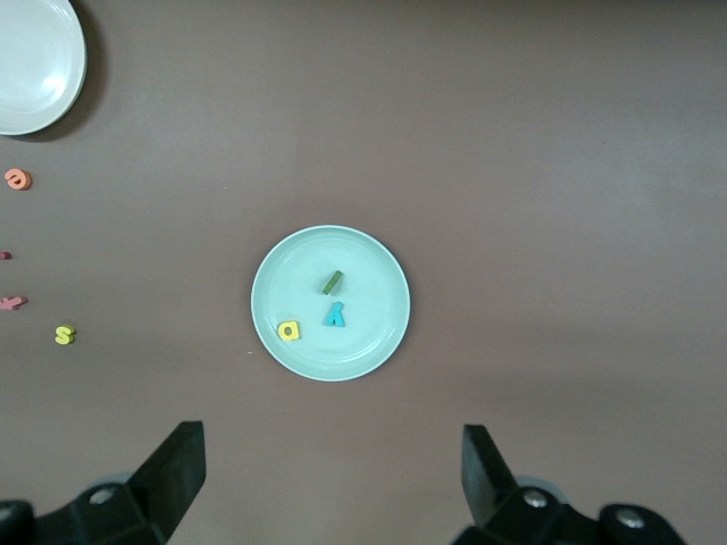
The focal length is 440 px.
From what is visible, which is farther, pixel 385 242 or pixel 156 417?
pixel 156 417

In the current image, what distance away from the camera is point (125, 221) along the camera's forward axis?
1.855 ft

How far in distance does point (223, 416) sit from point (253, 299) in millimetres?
181

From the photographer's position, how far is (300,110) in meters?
0.538

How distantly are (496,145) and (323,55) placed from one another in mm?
238

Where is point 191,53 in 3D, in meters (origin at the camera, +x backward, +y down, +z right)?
(-0.533, -0.270, -0.214)

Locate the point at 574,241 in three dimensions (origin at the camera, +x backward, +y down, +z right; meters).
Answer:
(-0.550, -0.042, 0.261)

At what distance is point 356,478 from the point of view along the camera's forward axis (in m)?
0.606

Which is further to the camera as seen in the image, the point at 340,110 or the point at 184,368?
the point at 184,368

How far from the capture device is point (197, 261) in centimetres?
57.0

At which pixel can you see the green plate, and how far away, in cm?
(369, 334), 57.2 cm

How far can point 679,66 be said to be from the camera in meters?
0.518

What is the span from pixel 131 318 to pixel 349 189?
33.8cm

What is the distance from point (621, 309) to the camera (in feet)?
1.839

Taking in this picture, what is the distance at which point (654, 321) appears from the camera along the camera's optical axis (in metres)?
0.562

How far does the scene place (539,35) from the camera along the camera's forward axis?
1.698ft

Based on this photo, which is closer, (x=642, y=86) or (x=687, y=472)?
(x=642, y=86)

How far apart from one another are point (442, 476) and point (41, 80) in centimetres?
72.5
